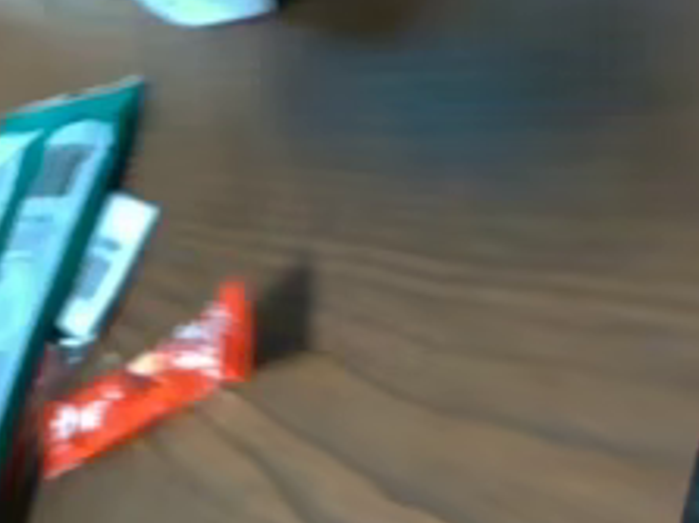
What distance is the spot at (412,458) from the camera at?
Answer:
About 11.3 in from the camera.
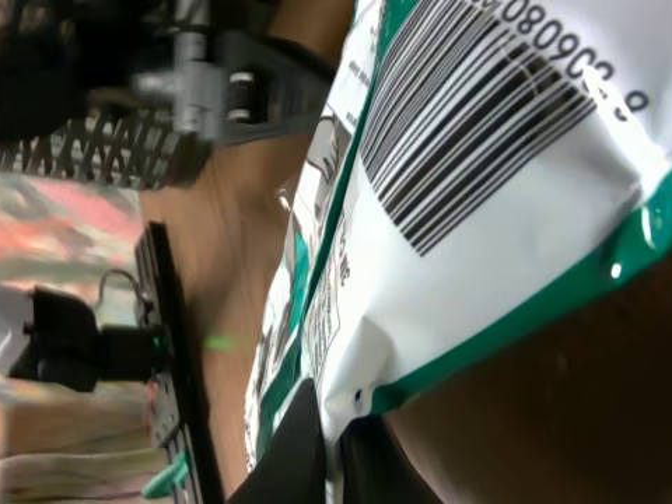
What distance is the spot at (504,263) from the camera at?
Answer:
About 2.7 in from the camera.
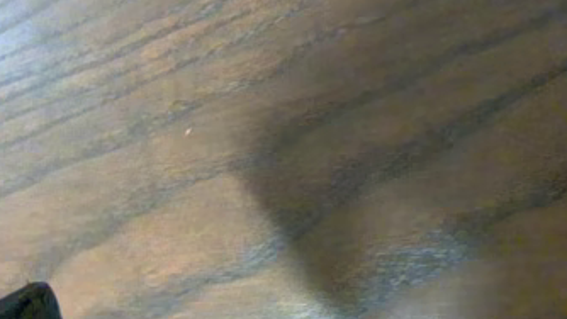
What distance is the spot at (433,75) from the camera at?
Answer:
About 4.5 in from the camera.
